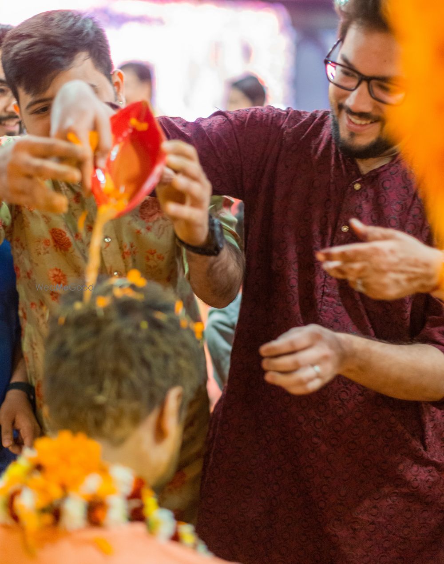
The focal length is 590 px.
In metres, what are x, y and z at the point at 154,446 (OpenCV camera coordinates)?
(-0.13, 0.32, 1.16)

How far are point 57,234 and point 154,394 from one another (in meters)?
0.70

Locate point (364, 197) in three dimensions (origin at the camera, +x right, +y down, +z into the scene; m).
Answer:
(0.38, -0.23, 1.60)

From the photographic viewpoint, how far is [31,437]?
5.44ft

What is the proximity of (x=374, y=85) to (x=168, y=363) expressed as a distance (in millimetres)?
875

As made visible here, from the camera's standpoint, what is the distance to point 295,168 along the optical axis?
166 cm

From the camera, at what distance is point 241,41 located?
238 inches

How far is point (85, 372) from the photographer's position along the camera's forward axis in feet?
3.68

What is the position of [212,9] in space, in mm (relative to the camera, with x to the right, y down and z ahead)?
(-94, -2690, 5879)

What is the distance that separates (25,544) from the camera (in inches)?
41.8

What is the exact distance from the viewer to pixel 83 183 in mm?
1213

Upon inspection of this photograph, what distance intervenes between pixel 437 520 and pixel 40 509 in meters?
1.11

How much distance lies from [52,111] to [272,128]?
0.64 metres

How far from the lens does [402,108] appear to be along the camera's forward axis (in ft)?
4.93

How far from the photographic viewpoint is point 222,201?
1.75 m

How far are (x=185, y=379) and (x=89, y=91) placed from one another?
639mm

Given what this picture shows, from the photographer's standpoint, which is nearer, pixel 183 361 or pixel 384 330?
pixel 183 361

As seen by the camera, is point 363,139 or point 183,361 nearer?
point 183,361

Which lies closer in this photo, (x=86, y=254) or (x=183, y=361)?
(x=183, y=361)

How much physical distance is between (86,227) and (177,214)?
1.64 ft

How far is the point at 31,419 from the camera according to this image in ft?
5.57
